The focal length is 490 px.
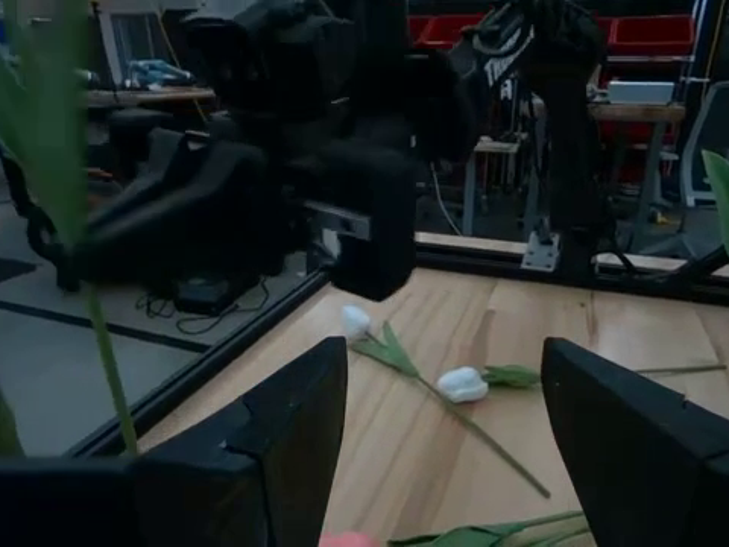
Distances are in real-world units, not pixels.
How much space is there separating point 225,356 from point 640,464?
54.2cm

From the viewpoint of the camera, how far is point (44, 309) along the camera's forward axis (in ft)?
8.426

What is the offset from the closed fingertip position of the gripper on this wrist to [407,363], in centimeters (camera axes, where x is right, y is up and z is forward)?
(3.0, -8.2, 44.3)

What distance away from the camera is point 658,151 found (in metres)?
2.503

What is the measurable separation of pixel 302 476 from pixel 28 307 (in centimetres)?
300.1

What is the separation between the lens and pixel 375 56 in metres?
0.272

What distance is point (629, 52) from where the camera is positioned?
3.223 m

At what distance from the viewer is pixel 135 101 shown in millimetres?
3303

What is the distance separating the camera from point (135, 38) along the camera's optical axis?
174.75 inches

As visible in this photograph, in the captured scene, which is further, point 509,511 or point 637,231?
point 637,231

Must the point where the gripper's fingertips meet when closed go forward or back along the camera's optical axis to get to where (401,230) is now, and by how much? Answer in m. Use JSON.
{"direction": "forward", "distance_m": 0.097}

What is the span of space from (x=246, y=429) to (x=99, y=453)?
437mm

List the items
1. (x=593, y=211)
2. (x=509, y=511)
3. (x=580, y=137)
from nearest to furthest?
(x=509, y=511), (x=580, y=137), (x=593, y=211)

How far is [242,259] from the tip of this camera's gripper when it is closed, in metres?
0.145

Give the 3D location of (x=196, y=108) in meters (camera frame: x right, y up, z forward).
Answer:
(-1.208, 1.194, 3.678)

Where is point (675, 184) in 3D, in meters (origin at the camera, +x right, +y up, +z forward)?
(1.824, 0.523, 2.728)

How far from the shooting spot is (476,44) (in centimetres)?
40.0

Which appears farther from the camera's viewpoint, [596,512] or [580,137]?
[580,137]

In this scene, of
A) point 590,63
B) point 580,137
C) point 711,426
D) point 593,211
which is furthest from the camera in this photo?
point 593,211

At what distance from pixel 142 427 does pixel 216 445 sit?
1.505 feet

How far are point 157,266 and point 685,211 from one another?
10.757 feet

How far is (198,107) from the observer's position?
3642mm

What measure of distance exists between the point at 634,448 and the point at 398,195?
0.145 metres

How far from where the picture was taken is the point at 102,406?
1.822 m

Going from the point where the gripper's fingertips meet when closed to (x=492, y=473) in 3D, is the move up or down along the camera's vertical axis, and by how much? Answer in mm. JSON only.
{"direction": "down", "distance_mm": 146}

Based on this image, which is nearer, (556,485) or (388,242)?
(388,242)

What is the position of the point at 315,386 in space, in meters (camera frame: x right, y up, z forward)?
(-0.008, -0.018, 0.081)
